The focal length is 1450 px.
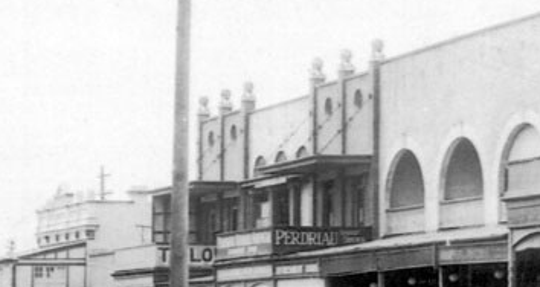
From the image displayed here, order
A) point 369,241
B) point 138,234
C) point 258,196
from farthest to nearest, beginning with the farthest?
point 138,234
point 258,196
point 369,241

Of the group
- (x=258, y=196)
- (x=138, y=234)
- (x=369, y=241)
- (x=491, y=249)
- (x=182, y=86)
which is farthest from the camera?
(x=138, y=234)

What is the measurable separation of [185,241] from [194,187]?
3045 centimetres

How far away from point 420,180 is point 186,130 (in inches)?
818

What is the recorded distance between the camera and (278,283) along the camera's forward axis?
43.4 metres

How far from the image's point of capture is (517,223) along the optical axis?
30.4 metres

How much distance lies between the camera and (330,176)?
45270 millimetres

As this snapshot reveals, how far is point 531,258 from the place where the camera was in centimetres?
3253

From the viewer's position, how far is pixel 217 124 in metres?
54.4

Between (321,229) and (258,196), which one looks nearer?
(321,229)

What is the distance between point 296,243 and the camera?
1694 inches

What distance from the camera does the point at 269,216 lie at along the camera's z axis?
161 feet

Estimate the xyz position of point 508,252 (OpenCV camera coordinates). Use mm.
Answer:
(5109, 2339, 31175)

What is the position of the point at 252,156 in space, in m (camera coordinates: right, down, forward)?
(-0.63, 0.46, 51.72)

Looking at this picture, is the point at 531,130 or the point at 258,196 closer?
the point at 531,130

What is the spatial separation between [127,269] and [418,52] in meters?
18.0

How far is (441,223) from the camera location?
39784mm

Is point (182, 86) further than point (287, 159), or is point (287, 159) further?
point (287, 159)

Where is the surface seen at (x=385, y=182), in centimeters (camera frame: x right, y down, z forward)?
(339, 115, 4280)

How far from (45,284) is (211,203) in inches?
760

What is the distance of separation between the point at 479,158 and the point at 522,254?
746 cm

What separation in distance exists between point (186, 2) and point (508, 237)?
11.8 meters

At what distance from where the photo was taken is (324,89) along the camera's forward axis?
46.4 metres
